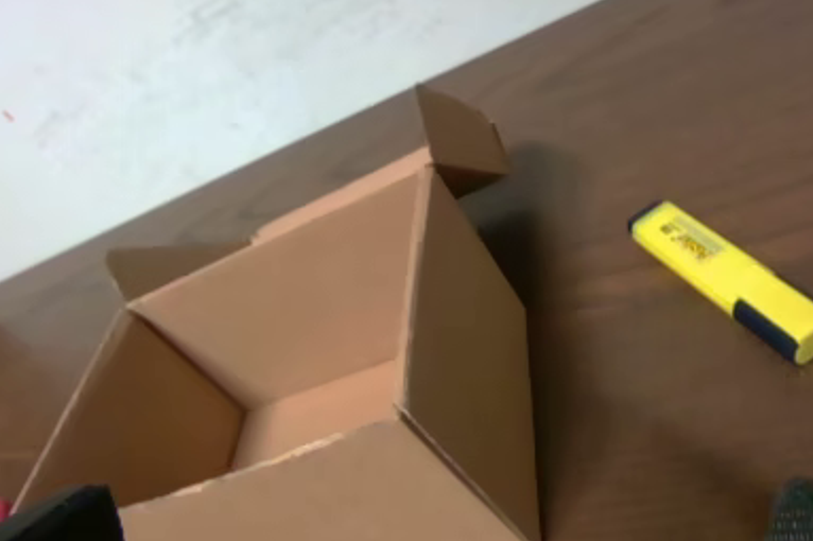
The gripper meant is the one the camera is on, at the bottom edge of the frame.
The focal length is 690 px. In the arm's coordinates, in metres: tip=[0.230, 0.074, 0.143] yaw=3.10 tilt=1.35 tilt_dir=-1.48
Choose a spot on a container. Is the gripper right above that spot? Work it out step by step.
Container: pixel (474, 380)
Going straight down, the gripper lands: below the picture
Gap right in the picture ≈ -0.042 m
Gap up in the picture ≈ 0.124 m
Picture right, in the arm's axes = (cos(yaw), sin(yaw)) = (cos(3.10), sin(3.10)) = (-0.999, 0.042)
Picture up, in the arm's axes = (-sin(yaw), cos(yaw)) = (-0.042, -0.999)
Move = gap right × picture right + gap up × picture up = -0.042 × (-0.999, 0.042) + 0.124 × (-0.042, -0.999) = (0.037, -0.126) m
New position = tip + move = (0.230, 0.074) + (0.037, -0.126) = (0.267, -0.052) m
Length of the move = √(0.037² + (-0.126)²) = 0.131 m
Lined up (within 0.02 m)? 0.131 ≥ 0.02, so no
